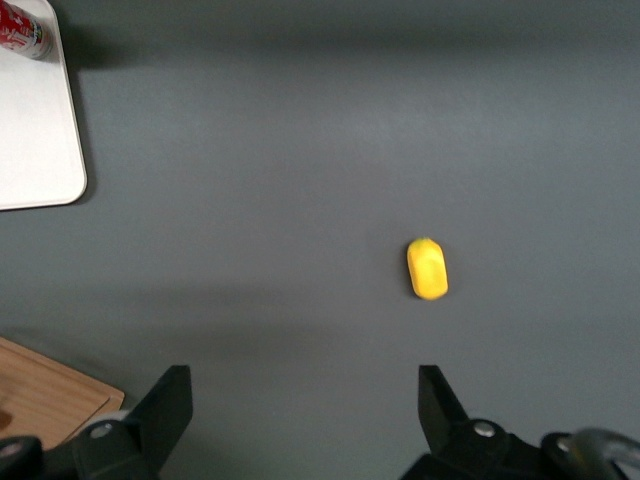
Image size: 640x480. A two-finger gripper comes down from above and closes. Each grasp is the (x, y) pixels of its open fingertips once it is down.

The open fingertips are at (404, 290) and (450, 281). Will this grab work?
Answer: Yes

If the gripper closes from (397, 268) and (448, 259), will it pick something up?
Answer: Yes

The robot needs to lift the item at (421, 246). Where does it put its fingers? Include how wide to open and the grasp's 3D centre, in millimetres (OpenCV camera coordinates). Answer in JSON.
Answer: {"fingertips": [[400, 271], [446, 262]], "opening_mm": 63, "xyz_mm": [132, 36, 516]}

